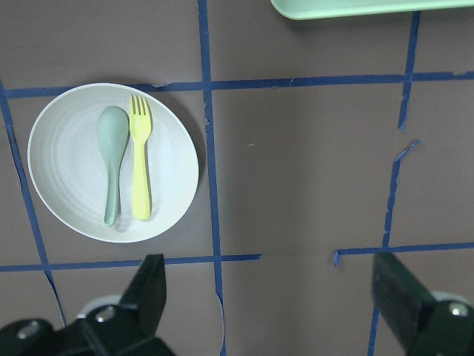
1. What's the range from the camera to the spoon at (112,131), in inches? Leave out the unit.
16.2
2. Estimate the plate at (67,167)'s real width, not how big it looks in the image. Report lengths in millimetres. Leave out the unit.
197
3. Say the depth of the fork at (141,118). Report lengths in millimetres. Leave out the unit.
402
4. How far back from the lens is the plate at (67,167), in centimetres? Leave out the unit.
43.3
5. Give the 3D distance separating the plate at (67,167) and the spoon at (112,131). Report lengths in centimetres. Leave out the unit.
8.1
